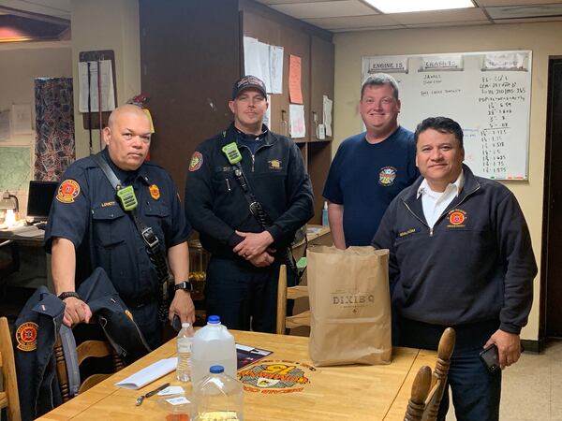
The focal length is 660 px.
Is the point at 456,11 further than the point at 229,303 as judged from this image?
Yes

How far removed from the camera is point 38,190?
5.55m

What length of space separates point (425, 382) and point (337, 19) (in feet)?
10.8

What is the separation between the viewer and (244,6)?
3379mm

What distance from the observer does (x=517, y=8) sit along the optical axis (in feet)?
12.8

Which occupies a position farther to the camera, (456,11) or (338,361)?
(456,11)

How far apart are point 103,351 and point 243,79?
145 centimetres

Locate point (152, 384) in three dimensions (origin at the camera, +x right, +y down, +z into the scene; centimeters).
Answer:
(-37, 50, 191)

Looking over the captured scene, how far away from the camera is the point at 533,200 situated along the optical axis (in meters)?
4.57

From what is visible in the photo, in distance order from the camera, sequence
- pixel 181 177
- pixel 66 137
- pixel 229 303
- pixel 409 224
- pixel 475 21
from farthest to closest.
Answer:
pixel 66 137, pixel 475 21, pixel 181 177, pixel 229 303, pixel 409 224

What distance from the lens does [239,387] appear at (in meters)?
1.64

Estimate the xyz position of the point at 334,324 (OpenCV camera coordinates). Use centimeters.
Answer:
(16, 35, 201)

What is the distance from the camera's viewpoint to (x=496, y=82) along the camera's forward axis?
14.8 ft

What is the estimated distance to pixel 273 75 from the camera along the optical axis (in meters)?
3.73

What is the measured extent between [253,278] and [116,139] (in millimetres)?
891

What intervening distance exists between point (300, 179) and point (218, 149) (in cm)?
41

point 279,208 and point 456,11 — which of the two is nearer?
point 279,208

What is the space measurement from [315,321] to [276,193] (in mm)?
1116

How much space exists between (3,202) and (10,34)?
4.94ft

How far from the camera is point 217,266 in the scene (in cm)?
302

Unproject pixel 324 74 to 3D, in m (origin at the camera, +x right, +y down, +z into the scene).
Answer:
(0.31, -0.96, 4.67)

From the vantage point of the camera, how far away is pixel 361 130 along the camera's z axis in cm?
488

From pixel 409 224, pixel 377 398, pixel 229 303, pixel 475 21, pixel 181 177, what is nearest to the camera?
pixel 377 398
